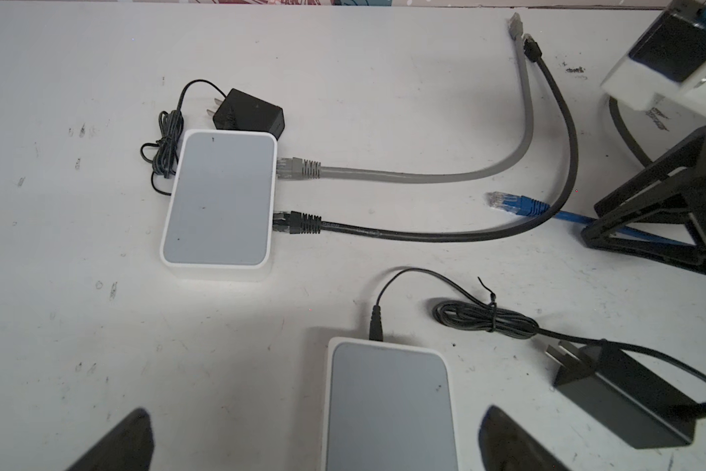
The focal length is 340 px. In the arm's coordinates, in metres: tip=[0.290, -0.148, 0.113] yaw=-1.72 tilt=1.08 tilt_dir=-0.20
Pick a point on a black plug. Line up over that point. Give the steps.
Black plug: at (244, 112)
Where the gripper would land: (293, 451)
Offset right in the image ≈ -0.047 m
Offset up in the image ≈ 0.224 m
Image right, in the arm's axes = (cos(yaw), sin(yaw)) = (cos(-1.72), sin(-1.72)) = (-0.149, -0.989)
Image up, in the arm's axes = (-sin(yaw), cos(yaw)) = (0.989, -0.149)
Move = offset right × image right + offset up × image up = -0.047 × (-0.149, -0.989) + 0.224 × (0.989, -0.149) = (0.229, 0.013) m
Goal = tip + move = (0.290, -0.148) + (0.229, 0.013) = (0.519, -0.135) m
Distance to move = √(0.229² + 0.013²) = 0.229 m
Lined up already (within 0.02 m)? 0.229 ≥ 0.02, so no
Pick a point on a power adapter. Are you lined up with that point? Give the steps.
Power adapter: at (648, 413)
Where the gripper would land: (293, 451)
Offset right in the image ≈ 0.181 m
Offset up in the image ≈ 0.011 m
Image right, in the arm's axes = (cos(yaw), sin(yaw)) = (cos(-1.72), sin(-1.72)) = (-0.149, -0.989)
Image up, in the arm's axes = (-sin(yaw), cos(yaw)) = (0.989, -0.149)
Move = offset right × image right + offset up × image up = 0.181 × (-0.149, -0.989) + 0.011 × (0.989, -0.149) = (-0.016, -0.181) m
Goal = tip + move = (0.290, -0.148) + (-0.016, -0.181) = (0.274, -0.329) m
Distance to move = √((-0.016)² + (-0.181)²) = 0.182 m
Lined up (within 0.02 m)? 0.182 ≥ 0.02, so no
